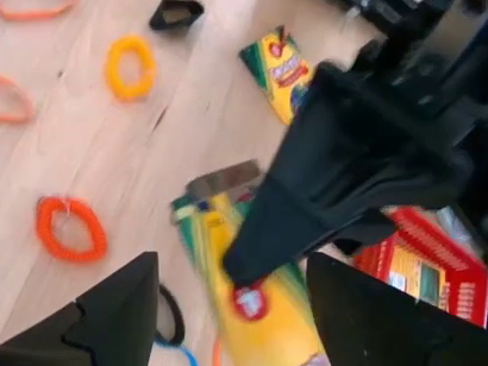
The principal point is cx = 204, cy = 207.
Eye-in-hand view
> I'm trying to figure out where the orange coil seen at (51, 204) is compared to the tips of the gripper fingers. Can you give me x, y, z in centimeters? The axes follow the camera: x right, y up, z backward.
(-11.8, 1.8, -16.8)
